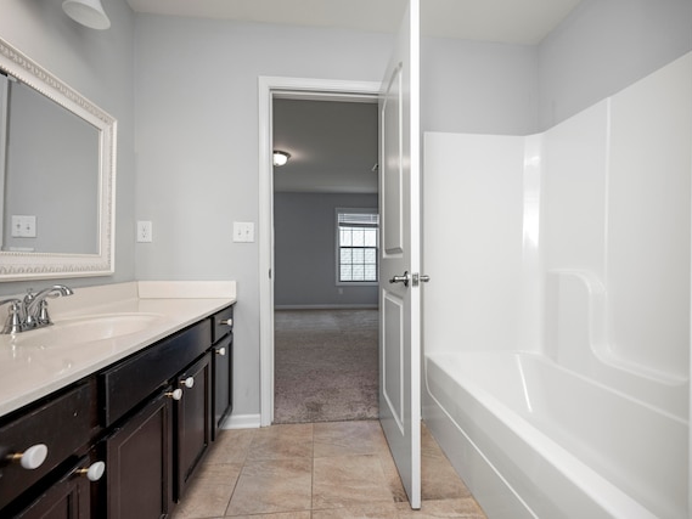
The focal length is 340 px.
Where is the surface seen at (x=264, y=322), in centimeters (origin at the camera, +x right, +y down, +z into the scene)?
(-47, 37, 202)

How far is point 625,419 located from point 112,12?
2.99 m

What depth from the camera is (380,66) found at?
2.07 metres

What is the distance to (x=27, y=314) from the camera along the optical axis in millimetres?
1127

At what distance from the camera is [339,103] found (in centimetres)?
309

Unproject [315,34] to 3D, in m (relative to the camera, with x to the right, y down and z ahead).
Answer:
(-0.18, -1.33, 2.03)

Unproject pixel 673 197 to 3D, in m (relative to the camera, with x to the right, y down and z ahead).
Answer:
(1.25, -0.24, 1.28)

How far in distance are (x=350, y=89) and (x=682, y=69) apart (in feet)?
4.85

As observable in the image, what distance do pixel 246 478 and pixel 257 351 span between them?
2.13 ft

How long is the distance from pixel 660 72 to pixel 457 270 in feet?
3.97

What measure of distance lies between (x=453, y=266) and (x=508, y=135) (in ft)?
2.98

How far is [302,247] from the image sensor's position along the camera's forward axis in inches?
288

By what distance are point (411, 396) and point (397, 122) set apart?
1.17m

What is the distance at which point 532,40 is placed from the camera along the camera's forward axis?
2.13 metres

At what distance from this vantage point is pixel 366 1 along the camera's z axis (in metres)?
1.82

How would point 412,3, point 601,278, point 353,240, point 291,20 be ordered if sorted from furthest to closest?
point 353,240, point 291,20, point 601,278, point 412,3

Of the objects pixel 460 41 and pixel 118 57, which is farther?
pixel 460 41

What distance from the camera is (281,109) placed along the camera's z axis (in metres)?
3.25

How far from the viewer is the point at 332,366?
3031 millimetres

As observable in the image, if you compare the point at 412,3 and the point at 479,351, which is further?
the point at 479,351

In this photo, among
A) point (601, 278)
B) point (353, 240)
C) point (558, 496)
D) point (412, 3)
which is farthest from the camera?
point (353, 240)

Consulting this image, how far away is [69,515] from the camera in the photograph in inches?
28.3

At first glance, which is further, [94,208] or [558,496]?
[94,208]
